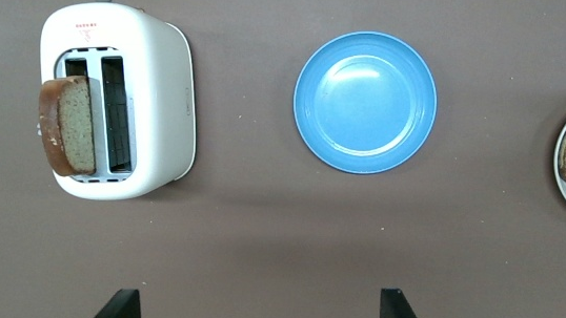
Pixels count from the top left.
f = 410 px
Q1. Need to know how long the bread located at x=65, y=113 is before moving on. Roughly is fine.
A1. Around 4 inches, longest side.

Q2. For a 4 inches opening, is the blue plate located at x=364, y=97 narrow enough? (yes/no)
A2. no

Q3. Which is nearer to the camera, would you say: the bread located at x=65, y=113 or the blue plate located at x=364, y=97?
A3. The bread is nearer.

